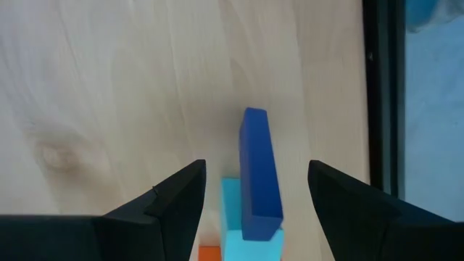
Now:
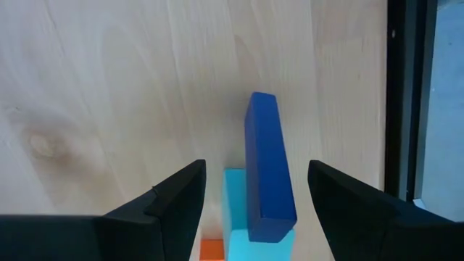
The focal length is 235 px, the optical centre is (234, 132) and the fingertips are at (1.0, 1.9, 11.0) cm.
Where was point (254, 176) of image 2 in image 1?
[246, 181]
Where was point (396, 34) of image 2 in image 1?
[373, 56]
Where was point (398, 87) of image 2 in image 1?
[377, 102]
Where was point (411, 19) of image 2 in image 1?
[384, 42]
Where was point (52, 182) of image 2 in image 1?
[61, 191]
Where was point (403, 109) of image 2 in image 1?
[382, 122]
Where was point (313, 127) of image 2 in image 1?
[301, 139]
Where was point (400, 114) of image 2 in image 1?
[380, 127]
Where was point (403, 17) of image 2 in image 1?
[377, 40]
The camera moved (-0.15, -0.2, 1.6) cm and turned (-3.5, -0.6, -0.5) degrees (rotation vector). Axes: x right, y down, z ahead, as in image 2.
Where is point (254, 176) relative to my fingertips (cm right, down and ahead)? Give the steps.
In image 1: (246, 181)
Lens distortion: small, but there's too little parallax to triangulate reliably
Estimated depth ≈ 11.0 cm
Right of the camera = (x − centre x) × depth / focal length = (254 − 234) × 11.0 / 235 = 0.9 cm
Down from the camera = (y − centre y) × depth / focal length = (176 − 132) × 11.0 / 235 = 2.1 cm
Offset = (right, down, depth) − fingertips = (0.9, 2.1, 11.0) − (1.0, 1.9, 11.0) = (-0.1, 0.2, 0.0) cm
Between the fingers? yes
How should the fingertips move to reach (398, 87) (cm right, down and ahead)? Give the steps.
In image 1: (377, 102)
Lens distortion: small
With the camera's turn undone = (377, 102) rotated by (3.5, 0.6, 0.5) degrees = (382, 88)
Shift in x = 382 − 398 = -16 px
Pixels from centre = 382 − 234 = 148 px
Depth = (focal length × move right − pixels from centre × move ahead) / shift = (235 × (-0.15) − 148 × 1.6) / (-16) = (-35.25 − 236.8) / (-16) = -272.05 / (-16) = 17.0 cm
Right of the camera = (x − centre x) × depth / focal length = (398 − 234) × 17.0 / 235 = 11.9 cm
Down from the camera = (y − centre y) × depth / focal length = (87 − 132) × 17.0 / 235 = -3.3 cm
Offset = (right, down, depth) − fingertips = (11.9, -3.3, 17.0) − (1.0, 1.9, 11.0) = (10.9, -5.2, 6.0) cm
Between the fingers? no
